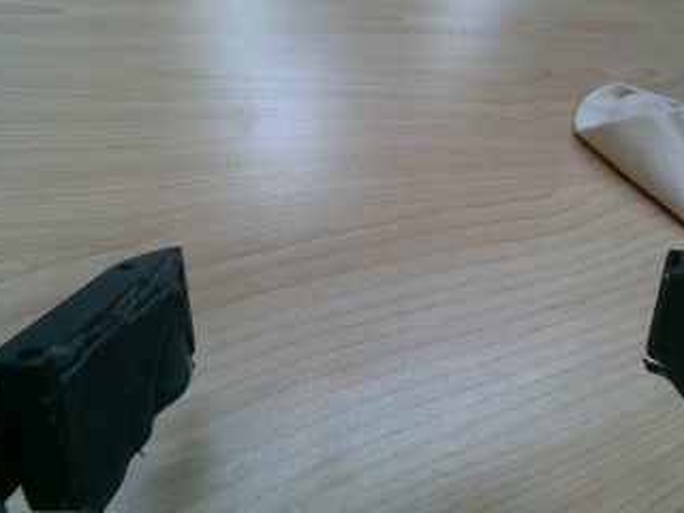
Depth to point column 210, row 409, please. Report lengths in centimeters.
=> roughly 11.4 centimeters
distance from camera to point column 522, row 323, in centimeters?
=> roughly 14.5 centimeters
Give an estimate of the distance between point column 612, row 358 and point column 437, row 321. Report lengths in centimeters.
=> roughly 5.8 centimeters
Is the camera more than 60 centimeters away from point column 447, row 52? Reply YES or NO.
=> NO
